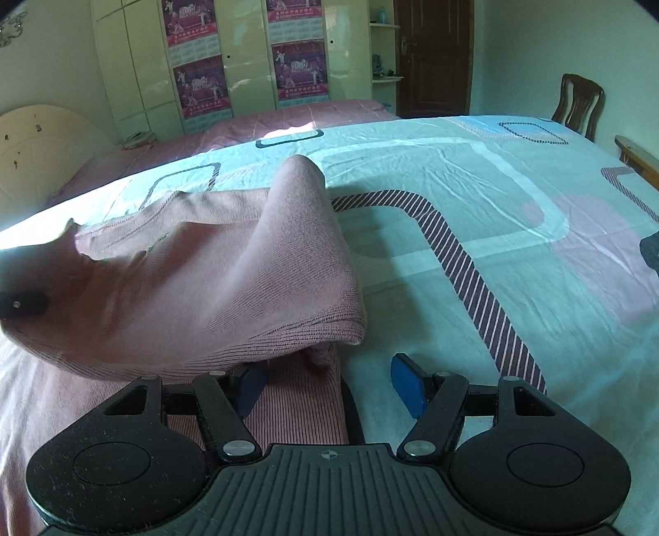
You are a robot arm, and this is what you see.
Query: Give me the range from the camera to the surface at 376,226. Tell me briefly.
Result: I'd estimate 0.25 m.
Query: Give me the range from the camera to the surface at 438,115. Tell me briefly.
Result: I'd estimate 2.66 m.
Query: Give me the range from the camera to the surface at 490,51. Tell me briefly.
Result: I'd estimate 2.02 m.
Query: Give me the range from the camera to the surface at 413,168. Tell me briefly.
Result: I'd estimate 0.32 m.
